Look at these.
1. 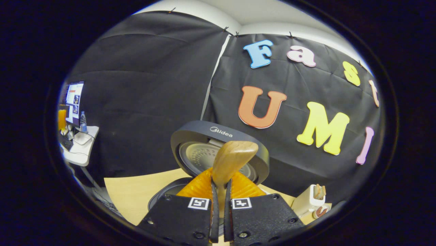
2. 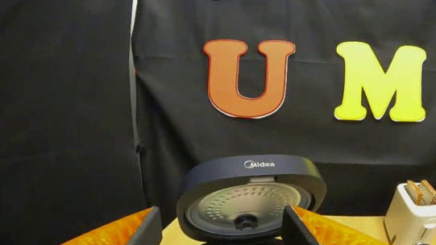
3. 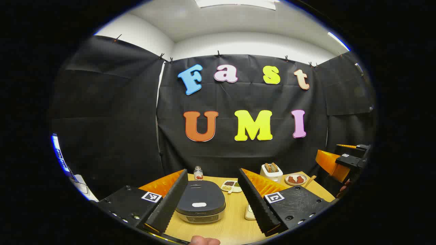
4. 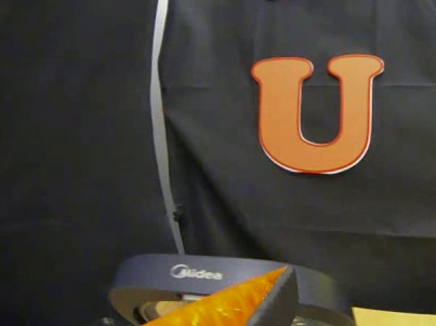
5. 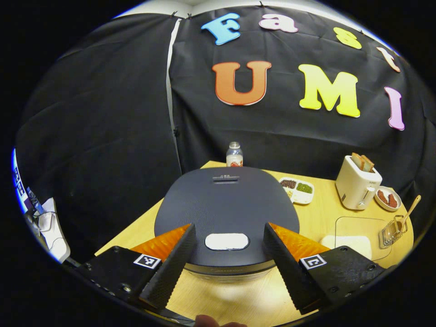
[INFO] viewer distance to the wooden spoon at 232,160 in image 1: 8.9 cm.
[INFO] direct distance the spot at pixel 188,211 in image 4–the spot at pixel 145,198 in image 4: 13.8 cm.
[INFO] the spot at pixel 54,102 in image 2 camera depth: 67.1 cm.
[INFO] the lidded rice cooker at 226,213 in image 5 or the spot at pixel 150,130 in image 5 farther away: The spot at pixel 150,130 in image 5.
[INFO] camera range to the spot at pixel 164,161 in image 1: 94.5 cm.
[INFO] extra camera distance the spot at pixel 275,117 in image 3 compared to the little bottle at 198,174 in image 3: 23.3 cm.
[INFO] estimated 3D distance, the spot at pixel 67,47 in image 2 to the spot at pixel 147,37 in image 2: 32.8 cm.
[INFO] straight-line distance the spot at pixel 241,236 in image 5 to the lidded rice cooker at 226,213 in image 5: 4.6 cm.
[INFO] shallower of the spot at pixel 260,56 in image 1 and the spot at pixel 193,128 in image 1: The spot at pixel 193,128 in image 1.
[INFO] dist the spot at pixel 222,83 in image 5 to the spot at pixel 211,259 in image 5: 81.7 cm.
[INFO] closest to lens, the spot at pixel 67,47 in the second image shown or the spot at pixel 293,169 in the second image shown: The spot at pixel 293,169 in the second image shown.
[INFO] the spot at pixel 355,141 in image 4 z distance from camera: 69.6 cm.
